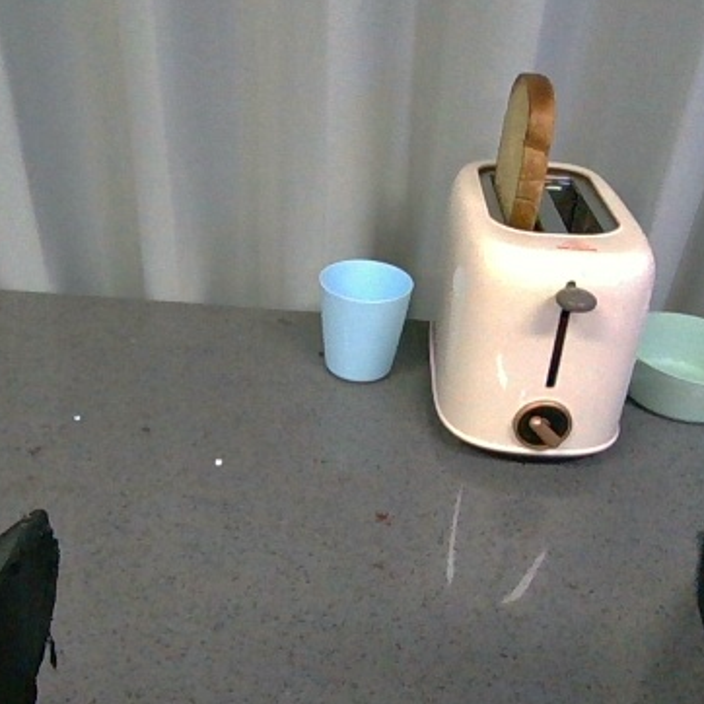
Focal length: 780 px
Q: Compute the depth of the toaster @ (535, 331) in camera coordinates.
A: 504 millimeters
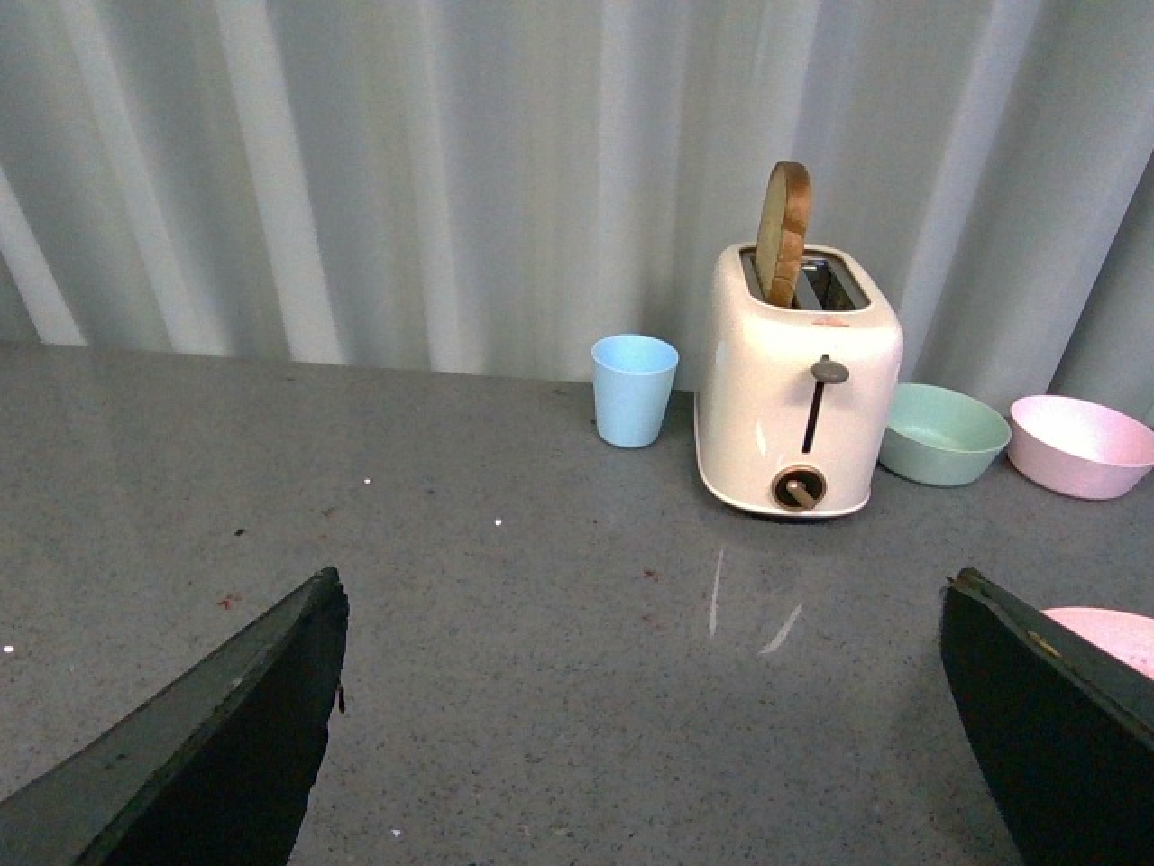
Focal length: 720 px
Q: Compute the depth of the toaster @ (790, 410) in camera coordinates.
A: 508 millimeters
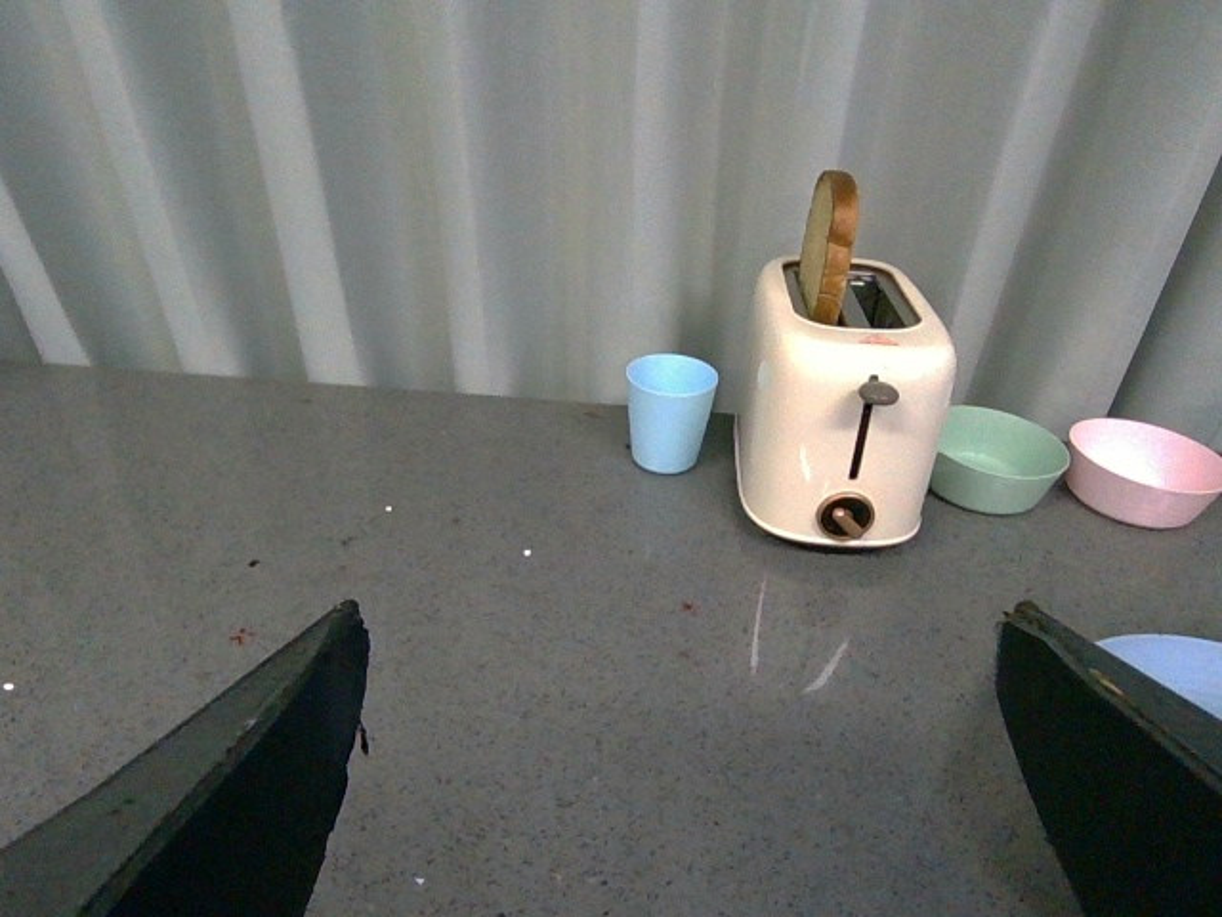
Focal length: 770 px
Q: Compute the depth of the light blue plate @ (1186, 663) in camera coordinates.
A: 450 millimeters
